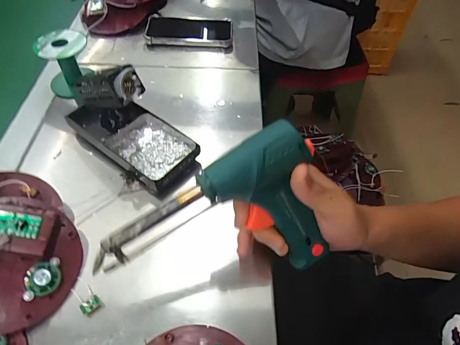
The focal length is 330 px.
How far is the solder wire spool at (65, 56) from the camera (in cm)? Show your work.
Endpoints: (44, 34), (74, 98)
Actual span ≈ 10.0 cm
Span in the image = √((74 - 44)² + (98 - 34)²) = 71 px
Depth = focal length × actual span / span in the image = 330 × 10.0 / 71 = 46.5 cm
